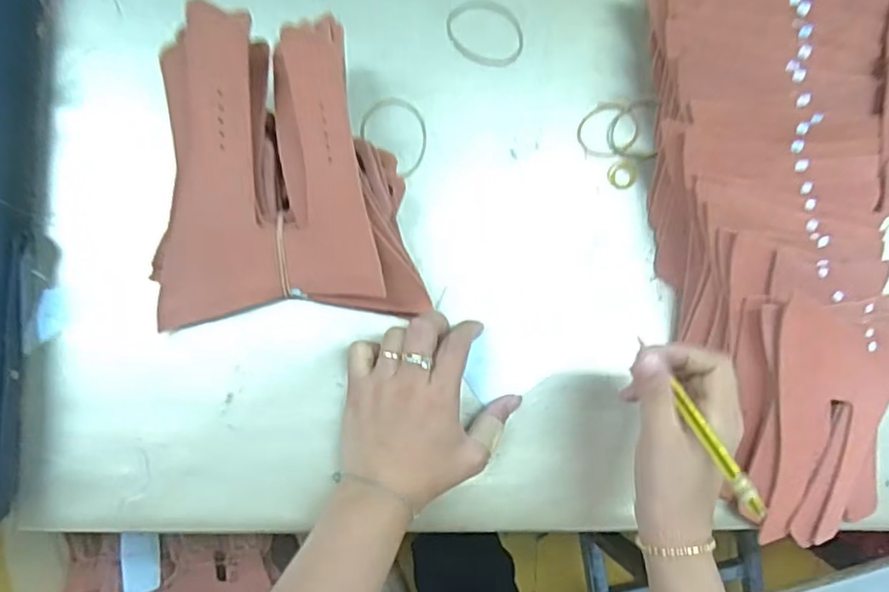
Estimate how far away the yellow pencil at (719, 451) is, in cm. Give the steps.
Edges: (672, 378), (761, 521)
Real span across the view ≈ 9.8 cm
Span in the image = √((761 - 672)² + (521 - 378)²) = 168 px
Focal length ≈ 630 px
Distance from the camera = focal length · real span / span in the image = 630 · 9.8 / 168 = 36.8 cm
